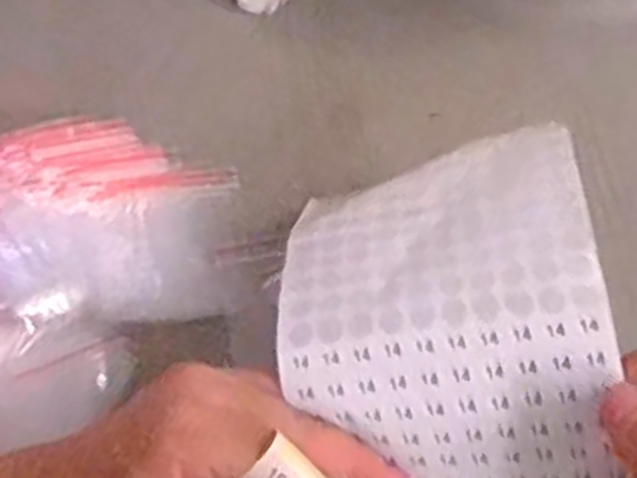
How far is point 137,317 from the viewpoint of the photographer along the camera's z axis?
16.43 inches

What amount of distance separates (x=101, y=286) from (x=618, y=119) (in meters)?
0.263

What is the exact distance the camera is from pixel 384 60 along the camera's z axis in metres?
0.467

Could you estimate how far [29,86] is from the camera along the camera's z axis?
46.6 cm

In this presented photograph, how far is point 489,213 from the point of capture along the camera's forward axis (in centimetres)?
36.6

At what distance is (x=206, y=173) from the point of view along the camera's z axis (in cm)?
44.5

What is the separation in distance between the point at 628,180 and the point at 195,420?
243 mm

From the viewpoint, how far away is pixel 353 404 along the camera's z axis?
1.132 ft

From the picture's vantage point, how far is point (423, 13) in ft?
1.537

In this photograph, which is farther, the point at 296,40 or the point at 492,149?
the point at 296,40

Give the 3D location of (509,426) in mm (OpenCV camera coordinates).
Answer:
(70, 68, 333)

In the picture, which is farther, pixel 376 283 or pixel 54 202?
pixel 54 202

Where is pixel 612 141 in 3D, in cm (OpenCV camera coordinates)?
(14.6, -4.9, 43.9)

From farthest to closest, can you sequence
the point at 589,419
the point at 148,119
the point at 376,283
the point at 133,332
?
1. the point at 148,119
2. the point at 133,332
3. the point at 376,283
4. the point at 589,419

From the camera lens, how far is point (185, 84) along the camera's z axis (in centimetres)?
46.7

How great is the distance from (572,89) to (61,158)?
25.7 cm

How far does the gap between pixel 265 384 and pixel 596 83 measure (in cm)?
23.0

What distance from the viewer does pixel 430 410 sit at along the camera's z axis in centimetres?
33.9

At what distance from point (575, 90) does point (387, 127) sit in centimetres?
9.7

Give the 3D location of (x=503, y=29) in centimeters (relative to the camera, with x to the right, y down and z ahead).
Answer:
(9.8, -11.0, 46.1)

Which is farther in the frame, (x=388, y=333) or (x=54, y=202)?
(x=54, y=202)

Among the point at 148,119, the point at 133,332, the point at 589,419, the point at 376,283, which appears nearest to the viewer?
the point at 589,419

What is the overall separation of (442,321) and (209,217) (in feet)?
0.483
